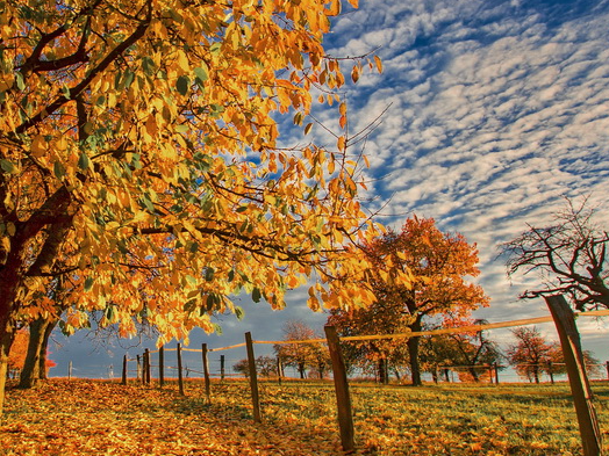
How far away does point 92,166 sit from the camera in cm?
415

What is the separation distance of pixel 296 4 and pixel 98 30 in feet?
7.20

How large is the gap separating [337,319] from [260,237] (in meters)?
30.7

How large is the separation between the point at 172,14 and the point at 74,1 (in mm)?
1283

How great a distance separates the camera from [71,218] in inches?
260

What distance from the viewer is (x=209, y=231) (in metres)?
5.83

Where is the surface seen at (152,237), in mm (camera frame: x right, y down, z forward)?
(-2073, 128, 6662)

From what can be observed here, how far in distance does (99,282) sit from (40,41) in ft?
9.46

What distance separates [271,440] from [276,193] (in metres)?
4.89

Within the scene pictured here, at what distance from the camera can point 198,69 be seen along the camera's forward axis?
9.97 feet

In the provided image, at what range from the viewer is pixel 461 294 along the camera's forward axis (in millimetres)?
31581

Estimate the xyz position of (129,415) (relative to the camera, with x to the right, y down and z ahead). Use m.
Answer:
(-4.17, 4.44, 11.79)

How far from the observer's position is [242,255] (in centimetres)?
616

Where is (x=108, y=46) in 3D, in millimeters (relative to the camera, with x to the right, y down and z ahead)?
(-1638, -1523, 3926)

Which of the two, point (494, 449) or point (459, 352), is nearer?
point (494, 449)

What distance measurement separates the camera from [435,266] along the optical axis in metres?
32.7

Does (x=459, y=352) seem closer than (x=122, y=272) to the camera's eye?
No

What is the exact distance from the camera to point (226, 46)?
4.03 metres

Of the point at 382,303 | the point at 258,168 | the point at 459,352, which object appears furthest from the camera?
the point at 459,352

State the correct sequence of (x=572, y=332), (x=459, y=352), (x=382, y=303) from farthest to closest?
1. (x=459, y=352)
2. (x=382, y=303)
3. (x=572, y=332)

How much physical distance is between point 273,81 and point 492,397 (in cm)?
1348

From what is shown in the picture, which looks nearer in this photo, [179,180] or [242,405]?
[179,180]

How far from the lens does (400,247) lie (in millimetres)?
31905
